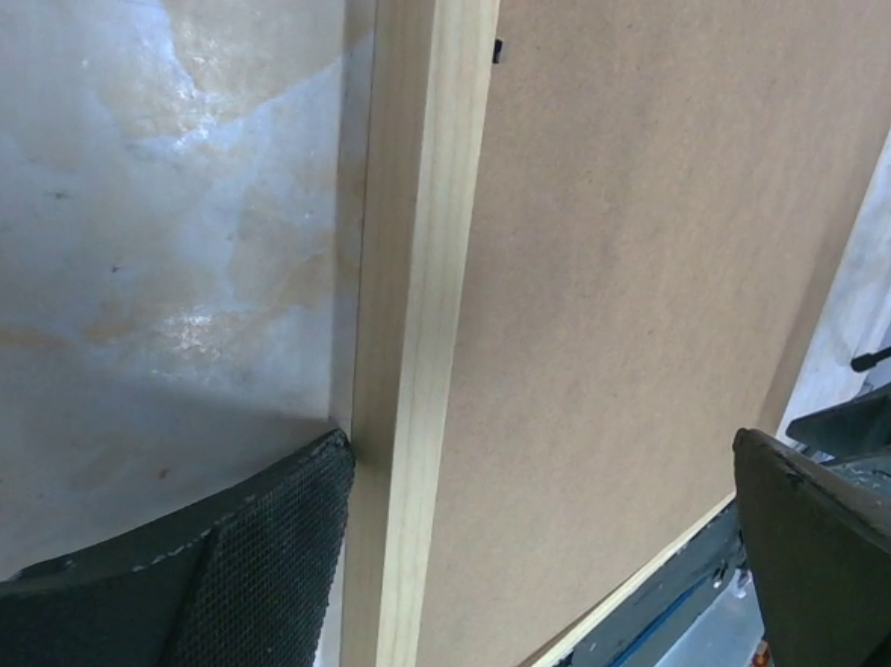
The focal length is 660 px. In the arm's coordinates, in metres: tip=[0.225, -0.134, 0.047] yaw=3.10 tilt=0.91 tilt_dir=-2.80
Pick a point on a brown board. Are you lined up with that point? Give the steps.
Brown board: at (690, 115)
Where the gripper would land, going straight down: (456, 398)
Gap right in the picture ≈ 0.103 m
Gap up in the picture ≈ 0.051 m
Picture right, in the arm's axes = (cos(yaw), sin(yaw)) = (cos(3.10), sin(3.10)) = (-0.999, 0.042)
Picture up, in the arm's axes = (-sin(yaw), cos(yaw)) = (-0.042, -0.999)
Move = gap right × picture right + gap up × picture up = 0.103 × (-0.999, 0.042) + 0.051 × (-0.042, -0.999) = (-0.105, -0.047) m
Target = tip + move = (0.225, -0.134) + (-0.105, -0.047) = (0.120, -0.181) m
Distance to move = √((-0.105)² + (-0.047)²) = 0.115 m
Lined up (within 0.02 m)? 0.115 ≥ 0.02, so no
